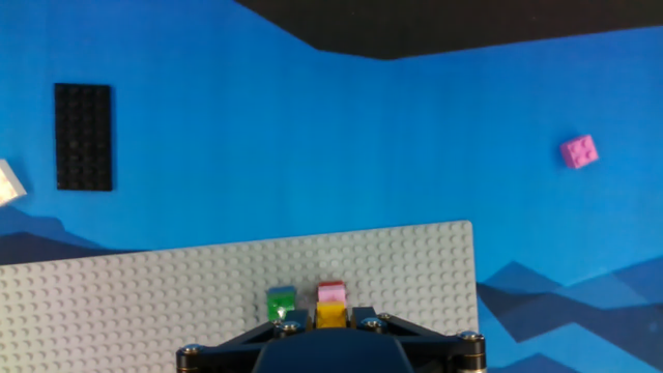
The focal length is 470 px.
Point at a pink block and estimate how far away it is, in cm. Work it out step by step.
Pixel: (578, 152)
Edge pixels: (573, 139), (585, 165)
Size in pixels = √((585 - 573)² + (165 - 139)²) = 29 px
Actual size ≈ 1.8 cm
Distance = focal length × actual size / size in pixels = 470 × 1.8 / 29 = 29.2 cm
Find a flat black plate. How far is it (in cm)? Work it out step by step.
Pixel: (84, 137)
Edge pixels: (83, 84), (83, 190)
Size in pixels = 190 - 84 = 106 px
Actual size ≈ 6.3 cm
Distance = focal length × actual size / size in pixels = 470 × 6.3 / 106 = 27.9 cm
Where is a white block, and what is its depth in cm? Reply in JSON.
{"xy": [8, 181], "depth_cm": 27.6}
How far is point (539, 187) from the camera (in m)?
0.308
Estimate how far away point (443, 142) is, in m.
0.300
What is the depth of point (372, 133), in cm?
29.7
